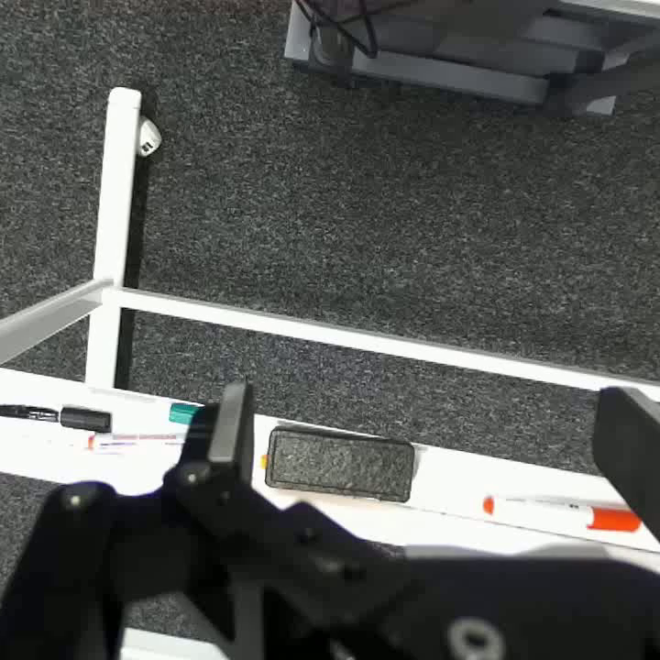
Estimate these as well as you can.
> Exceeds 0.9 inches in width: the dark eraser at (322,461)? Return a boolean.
true
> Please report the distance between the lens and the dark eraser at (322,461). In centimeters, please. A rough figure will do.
It's about 54 centimeters away.
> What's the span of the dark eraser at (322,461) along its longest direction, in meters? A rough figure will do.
Looks like 0.13 meters.
